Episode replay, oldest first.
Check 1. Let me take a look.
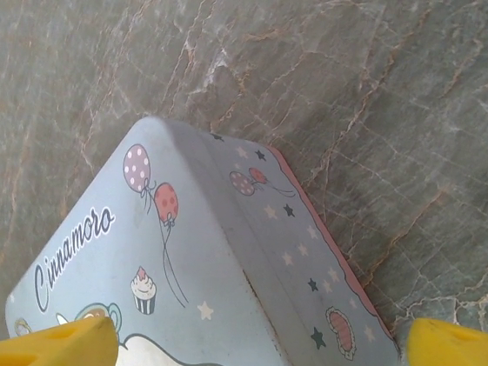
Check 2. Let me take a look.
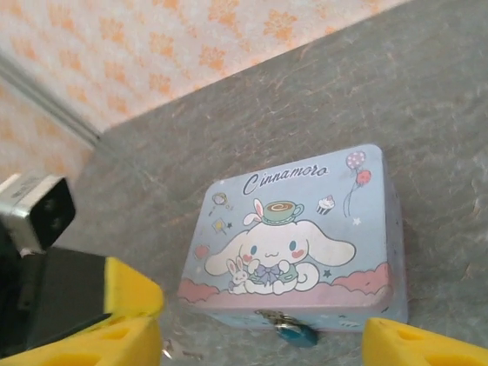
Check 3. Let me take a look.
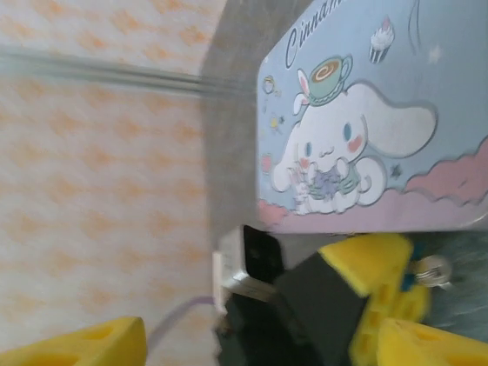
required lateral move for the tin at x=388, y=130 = right
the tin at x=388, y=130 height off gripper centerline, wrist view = up 4.0 cm
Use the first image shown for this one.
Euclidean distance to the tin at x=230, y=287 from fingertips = 1.6 cm
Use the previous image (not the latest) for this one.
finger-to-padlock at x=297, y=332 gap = 18.6 cm
